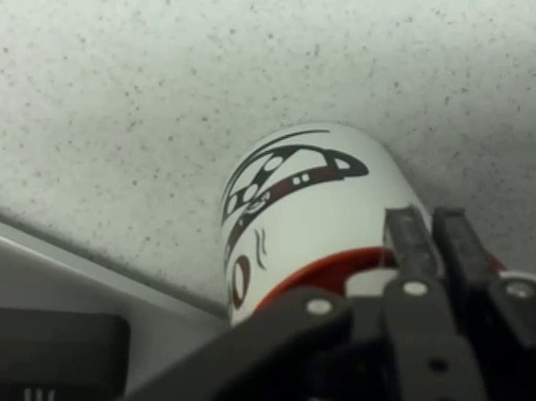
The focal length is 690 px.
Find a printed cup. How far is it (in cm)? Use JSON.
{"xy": [313, 217], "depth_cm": 20.2}
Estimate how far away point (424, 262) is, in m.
0.142
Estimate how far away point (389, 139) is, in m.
0.290
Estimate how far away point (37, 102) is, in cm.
25.9
